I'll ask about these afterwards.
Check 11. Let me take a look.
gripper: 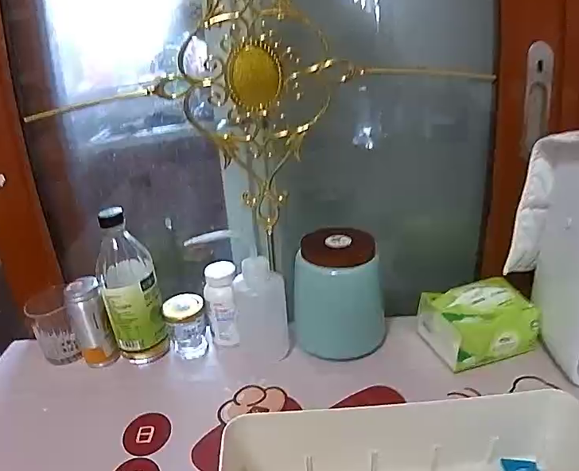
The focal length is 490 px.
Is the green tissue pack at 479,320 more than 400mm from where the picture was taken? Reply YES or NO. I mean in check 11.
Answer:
YES.
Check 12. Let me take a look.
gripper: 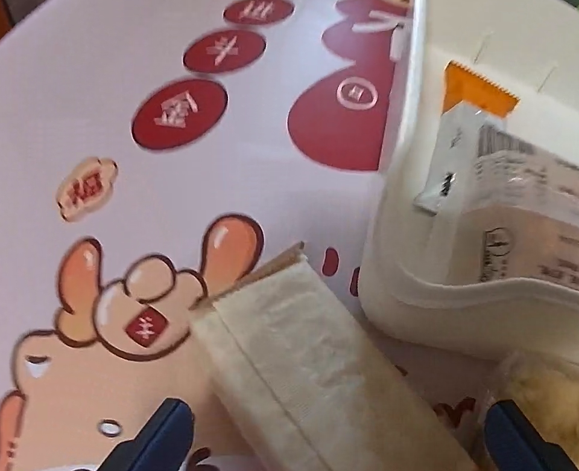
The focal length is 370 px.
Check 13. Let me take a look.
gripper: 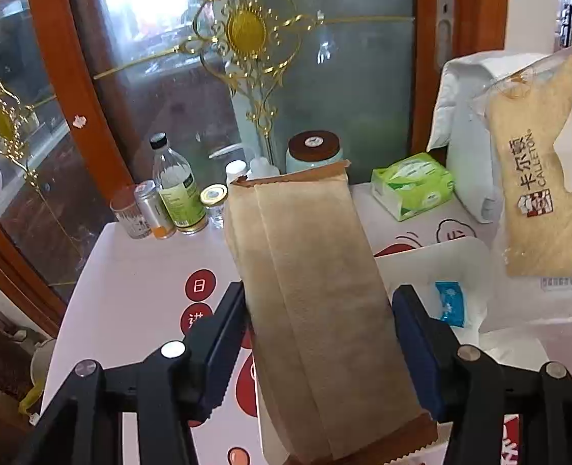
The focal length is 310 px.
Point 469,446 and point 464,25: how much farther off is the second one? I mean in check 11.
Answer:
Approximately 144mm.
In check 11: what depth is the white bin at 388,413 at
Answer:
Approximately 383mm.
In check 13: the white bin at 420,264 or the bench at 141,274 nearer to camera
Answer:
The white bin.
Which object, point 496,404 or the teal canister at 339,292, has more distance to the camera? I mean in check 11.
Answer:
The teal canister at 339,292.
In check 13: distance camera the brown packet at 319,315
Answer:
Approximately 107mm.
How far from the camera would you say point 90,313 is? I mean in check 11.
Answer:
Approximately 575mm.
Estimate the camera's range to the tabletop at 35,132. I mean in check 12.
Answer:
Approximately 202mm.
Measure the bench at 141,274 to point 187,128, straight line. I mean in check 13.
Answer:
Approximately 288mm.
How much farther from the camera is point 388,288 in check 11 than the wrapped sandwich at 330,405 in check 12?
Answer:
579mm.
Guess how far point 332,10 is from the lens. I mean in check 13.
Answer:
Approximately 418mm.
